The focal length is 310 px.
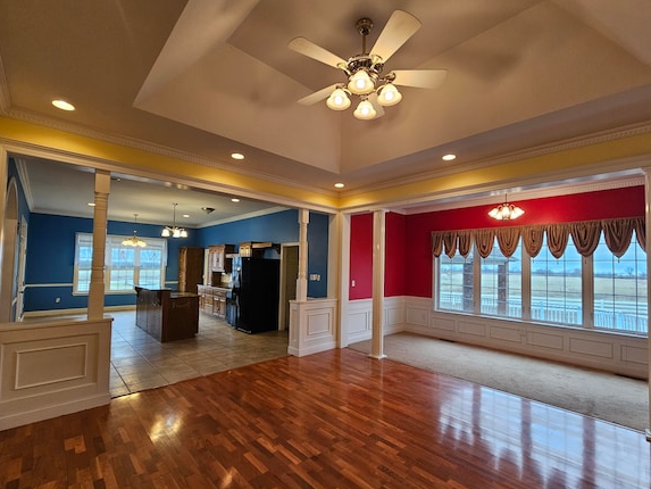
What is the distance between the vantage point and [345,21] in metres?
2.56

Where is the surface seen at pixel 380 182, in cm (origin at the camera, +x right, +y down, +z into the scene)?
(85, -94, 472)

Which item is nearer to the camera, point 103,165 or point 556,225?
point 103,165

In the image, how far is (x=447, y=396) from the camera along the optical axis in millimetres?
3364

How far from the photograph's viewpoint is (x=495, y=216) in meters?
4.90

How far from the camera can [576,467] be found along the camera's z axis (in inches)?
83.2

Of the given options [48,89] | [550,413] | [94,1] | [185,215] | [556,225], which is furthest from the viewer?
[185,215]

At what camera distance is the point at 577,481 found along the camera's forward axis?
1.97 m

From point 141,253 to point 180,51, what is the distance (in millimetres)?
9519

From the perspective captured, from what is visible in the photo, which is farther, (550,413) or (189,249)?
(189,249)

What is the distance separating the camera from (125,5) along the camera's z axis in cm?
178

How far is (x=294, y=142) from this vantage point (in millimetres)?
3674

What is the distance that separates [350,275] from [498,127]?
3.47 meters

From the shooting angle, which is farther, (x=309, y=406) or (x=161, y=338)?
(x=161, y=338)

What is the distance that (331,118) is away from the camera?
12.8 ft

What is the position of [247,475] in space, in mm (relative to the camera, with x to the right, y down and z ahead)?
(-530, 1578, 2036)

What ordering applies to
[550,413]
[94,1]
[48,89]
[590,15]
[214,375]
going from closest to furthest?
[94,1]
[590,15]
[48,89]
[550,413]
[214,375]

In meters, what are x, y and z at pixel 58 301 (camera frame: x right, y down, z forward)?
(-7.43, 1.62, 8.67)

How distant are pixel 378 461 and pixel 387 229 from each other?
4874mm

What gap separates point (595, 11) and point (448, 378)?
12.5 feet

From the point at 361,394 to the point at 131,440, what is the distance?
2.20 metres

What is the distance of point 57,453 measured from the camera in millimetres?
2294

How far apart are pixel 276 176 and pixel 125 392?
324cm
